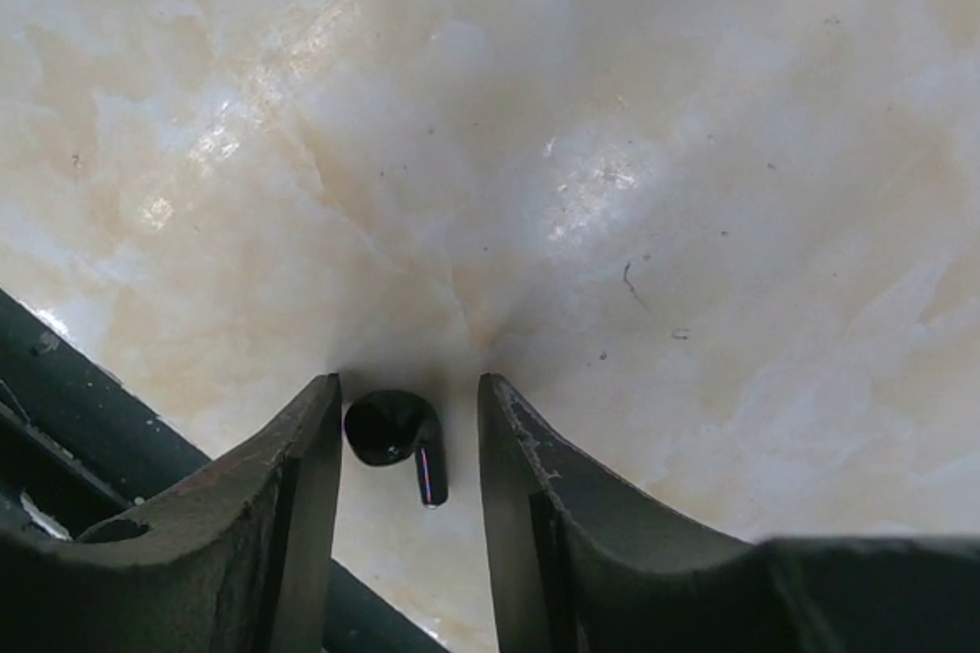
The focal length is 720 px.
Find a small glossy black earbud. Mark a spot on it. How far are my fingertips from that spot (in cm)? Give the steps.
Where the fingertips would meet: pixel (409, 387), depth ≈ 14.9 cm
Small glossy black earbud: pixel (390, 417), depth ≈ 14.7 cm
Forward = object depth - fingertip depth = 14.7 - 14.9 = -0.2 cm
Right of the fingertips ≈ -0.4 cm
Down from the fingertips ≈ 0.6 cm
Distance = sqrt(forward^2 + right^2 + down^2) = sqrt((-0.2)^2 + (-0.4)^2 + 0.6^2) = 0.7 cm
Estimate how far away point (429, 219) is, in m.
0.138
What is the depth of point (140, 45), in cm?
12.7
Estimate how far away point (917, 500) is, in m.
0.161
